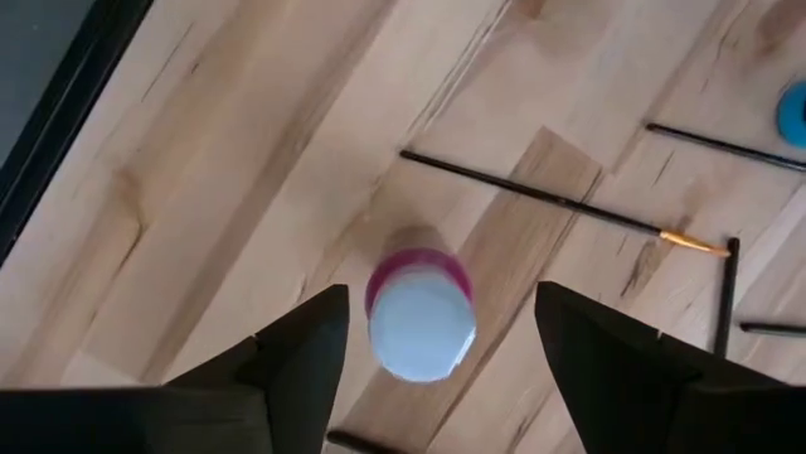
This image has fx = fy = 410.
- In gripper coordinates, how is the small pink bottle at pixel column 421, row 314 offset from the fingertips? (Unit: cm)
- 0.8 cm to the left, 0.8 cm down, 0.4 cm forward.
